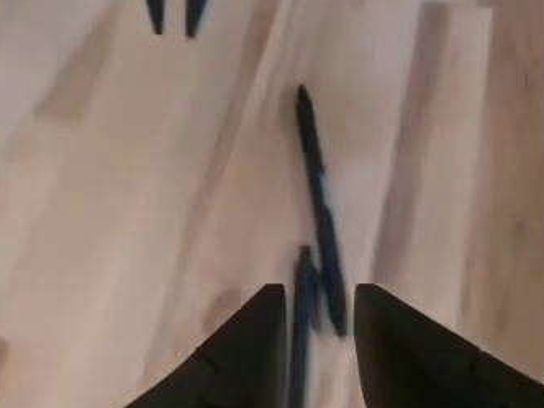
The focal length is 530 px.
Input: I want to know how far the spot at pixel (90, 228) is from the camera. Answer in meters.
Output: Depth: 0.279 meters.
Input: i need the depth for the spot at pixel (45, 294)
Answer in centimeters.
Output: Its depth is about 26.6 centimeters.
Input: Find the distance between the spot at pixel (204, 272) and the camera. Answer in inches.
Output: Looks like 10.4 inches.
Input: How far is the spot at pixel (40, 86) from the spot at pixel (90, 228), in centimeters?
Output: 10.7 centimeters
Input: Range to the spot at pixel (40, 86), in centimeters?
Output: 32.5 centimeters.
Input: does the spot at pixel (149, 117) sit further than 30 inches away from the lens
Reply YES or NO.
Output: NO
